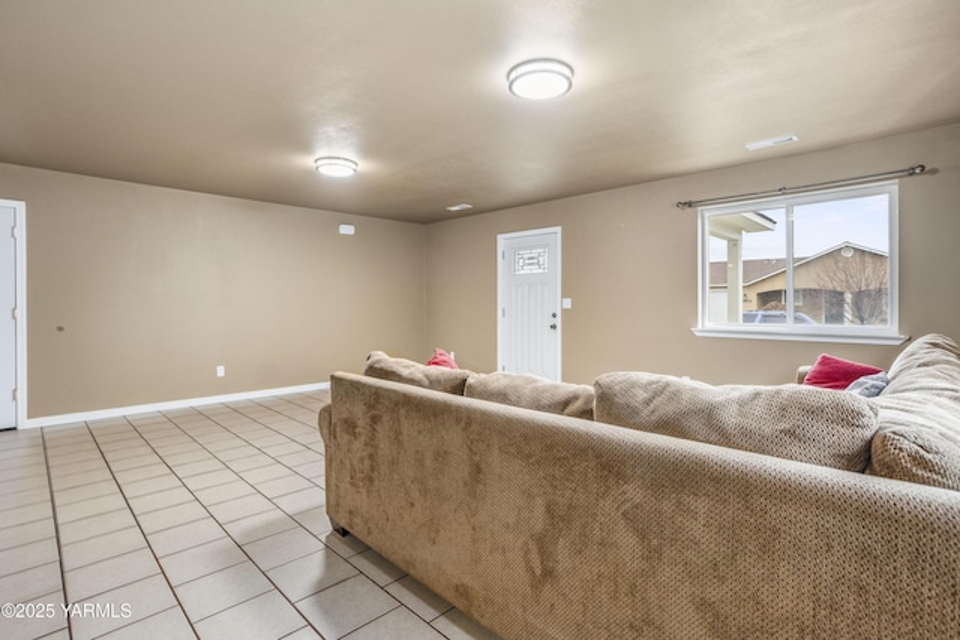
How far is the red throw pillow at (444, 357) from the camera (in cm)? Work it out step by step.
Endpoints: (425, 363), (458, 368)
Real span ≈ 19.6 cm
Span in the image = √((458 - 425)² + (368 - 363)²) = 33 px
Focal length ≈ 460 px
Distance from the camera = focal length × real span / span in the image = 460 × 19.6 / 33 = 273.2 cm
